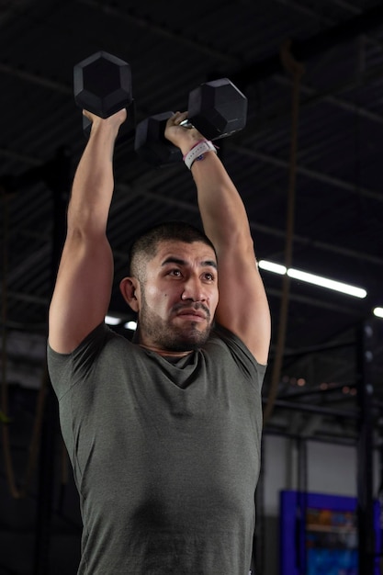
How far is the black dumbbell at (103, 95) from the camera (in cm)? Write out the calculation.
Endpoints: (118, 58), (118, 138)
Physical size ≈ 14.9 cm
Size in the image = 138 - 58 = 80 px
Focal length ≈ 920 px
Distance = focal length * physical size / size in the image = 920 * 14.9 / 80 = 171.3 cm
